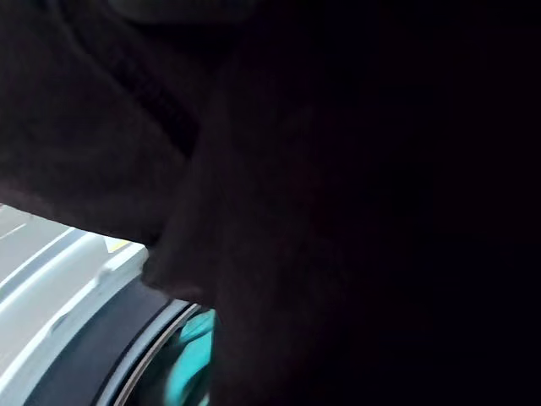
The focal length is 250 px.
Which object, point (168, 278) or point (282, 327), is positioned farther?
point (168, 278)

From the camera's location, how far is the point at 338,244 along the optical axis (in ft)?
0.178

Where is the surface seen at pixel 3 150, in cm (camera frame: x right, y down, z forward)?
(-9.0, -2.0, 8.3)

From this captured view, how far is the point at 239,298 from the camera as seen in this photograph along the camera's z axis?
63mm

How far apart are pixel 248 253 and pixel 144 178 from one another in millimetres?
46

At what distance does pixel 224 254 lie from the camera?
67 millimetres

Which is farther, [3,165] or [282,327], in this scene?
[3,165]

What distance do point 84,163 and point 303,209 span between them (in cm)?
7.5

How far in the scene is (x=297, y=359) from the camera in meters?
0.052

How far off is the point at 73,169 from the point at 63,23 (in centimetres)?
4.2

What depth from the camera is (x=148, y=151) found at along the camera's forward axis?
0.257ft

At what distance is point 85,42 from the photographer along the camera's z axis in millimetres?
68

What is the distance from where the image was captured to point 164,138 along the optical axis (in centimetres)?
7.6

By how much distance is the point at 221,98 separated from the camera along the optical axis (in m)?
0.062

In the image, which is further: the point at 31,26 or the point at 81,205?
the point at 81,205

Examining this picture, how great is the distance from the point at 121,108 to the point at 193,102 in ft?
0.078

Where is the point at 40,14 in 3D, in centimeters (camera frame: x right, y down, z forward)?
(-6.3, -5.2, 6.6)

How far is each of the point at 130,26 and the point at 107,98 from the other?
0.021 m

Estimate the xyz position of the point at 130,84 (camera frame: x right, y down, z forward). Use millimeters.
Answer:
(-41, -36, 71)

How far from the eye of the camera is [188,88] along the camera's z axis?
0.223ft
